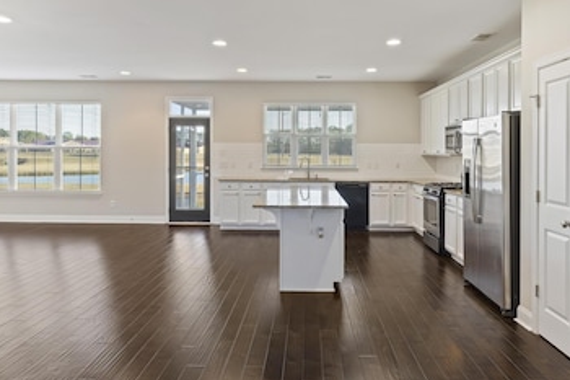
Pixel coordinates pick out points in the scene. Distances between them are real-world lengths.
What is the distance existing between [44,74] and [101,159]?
184 centimetres

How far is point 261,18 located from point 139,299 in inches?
118

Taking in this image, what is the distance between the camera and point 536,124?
350 centimetres

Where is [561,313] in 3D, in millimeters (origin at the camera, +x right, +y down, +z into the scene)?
(1937, 861, 3245)

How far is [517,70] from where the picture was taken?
4.53 metres

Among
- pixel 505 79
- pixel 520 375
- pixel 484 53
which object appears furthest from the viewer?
pixel 484 53

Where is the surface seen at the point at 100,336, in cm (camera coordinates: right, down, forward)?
(-137, 108, 363)

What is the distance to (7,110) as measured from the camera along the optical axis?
9.43m

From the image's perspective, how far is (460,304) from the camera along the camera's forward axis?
4.31 metres

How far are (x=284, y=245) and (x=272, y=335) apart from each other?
1.28 meters

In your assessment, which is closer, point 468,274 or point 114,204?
point 468,274

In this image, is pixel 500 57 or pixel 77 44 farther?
pixel 77 44

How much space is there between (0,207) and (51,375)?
7.67 m

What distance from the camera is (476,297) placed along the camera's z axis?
14.8 ft

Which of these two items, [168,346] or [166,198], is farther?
[166,198]

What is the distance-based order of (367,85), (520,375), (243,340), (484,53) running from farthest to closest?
(367,85)
(484,53)
(243,340)
(520,375)

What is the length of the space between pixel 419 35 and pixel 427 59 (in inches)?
58.1

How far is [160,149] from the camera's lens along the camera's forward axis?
9.25 metres

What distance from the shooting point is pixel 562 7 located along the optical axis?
312 centimetres

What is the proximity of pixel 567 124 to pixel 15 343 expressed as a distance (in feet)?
13.7

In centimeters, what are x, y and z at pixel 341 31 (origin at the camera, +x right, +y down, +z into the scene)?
(64, -179, 517)

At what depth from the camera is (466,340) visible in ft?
11.4

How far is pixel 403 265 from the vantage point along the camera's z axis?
5808 mm
